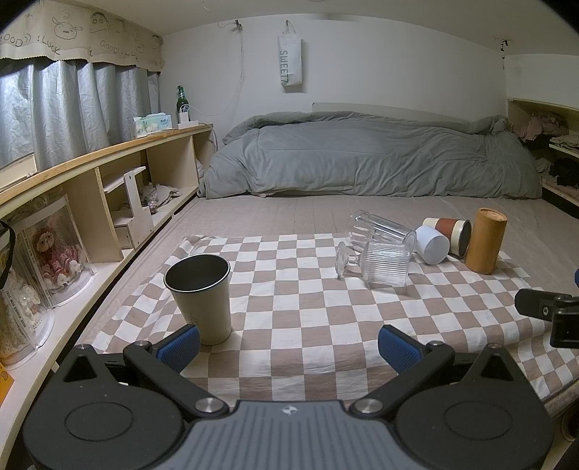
* **more distant: the spot at pixel column 289, row 326 or the spot at pixel column 292, row 119:** The spot at pixel column 292, row 119
* **farther from lens, the spot at pixel column 213, row 186 or the spot at pixel column 114, row 193:** The spot at pixel column 213, row 186
* **the spot at pixel column 453, row 246 camera distance:** 19 inches
* **the spot at pixel column 114, row 193–the spot at pixel column 289, row 326 distance:** 26 inches
* **deeper object, the spot at pixel column 220, row 319 vs the spot at pixel column 494, row 132:** The spot at pixel column 494, row 132
* **Distance (the spot at pixel column 453, row 246, the spot at pixel column 213, row 186):** 36 inches
